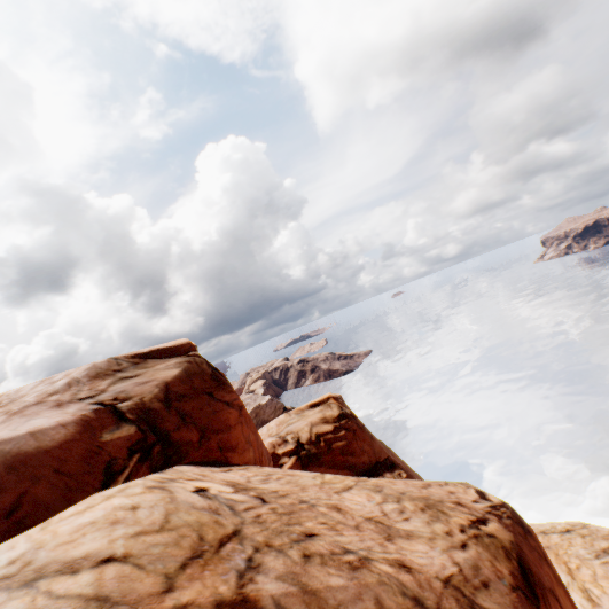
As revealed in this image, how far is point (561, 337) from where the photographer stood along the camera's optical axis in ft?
266

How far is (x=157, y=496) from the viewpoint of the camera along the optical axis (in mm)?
5653

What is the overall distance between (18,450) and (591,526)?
19.7 m

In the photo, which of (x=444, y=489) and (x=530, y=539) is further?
(x=444, y=489)

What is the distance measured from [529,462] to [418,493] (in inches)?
1833

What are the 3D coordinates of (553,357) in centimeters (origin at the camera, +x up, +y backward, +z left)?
(-1027, -7274, -4757)

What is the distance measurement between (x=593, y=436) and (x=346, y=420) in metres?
36.1

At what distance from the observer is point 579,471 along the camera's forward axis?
40.9 metres

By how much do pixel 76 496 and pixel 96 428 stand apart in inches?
74.2

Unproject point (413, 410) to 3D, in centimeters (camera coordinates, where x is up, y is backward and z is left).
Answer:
(-2112, -7450, -2142)

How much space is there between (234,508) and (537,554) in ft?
21.0

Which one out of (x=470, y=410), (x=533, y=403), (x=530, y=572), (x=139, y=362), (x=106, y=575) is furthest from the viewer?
(x=470, y=410)

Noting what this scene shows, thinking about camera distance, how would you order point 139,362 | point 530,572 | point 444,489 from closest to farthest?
point 530,572
point 444,489
point 139,362

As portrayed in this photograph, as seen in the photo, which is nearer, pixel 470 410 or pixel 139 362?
pixel 139 362

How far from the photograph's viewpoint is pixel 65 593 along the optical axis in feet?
10.7

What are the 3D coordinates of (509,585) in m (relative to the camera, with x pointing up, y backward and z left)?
(-4.16, -5.68, -3.01)

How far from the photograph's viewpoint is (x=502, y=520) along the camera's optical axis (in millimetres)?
7906

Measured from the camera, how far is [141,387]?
1101cm

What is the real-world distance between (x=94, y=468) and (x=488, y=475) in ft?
164

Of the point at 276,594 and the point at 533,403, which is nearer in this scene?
the point at 276,594

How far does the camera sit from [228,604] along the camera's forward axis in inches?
141

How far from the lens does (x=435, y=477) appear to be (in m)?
49.8

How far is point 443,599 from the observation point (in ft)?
15.6
